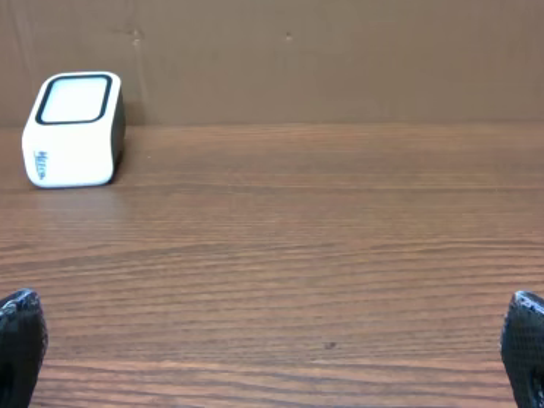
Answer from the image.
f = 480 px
the small white box @ (75, 129) along-axis offset from the gripper tips: 0.37 meters
sideways offset of the small white box @ (75, 129) from fingertips: Left by 0.20 meters
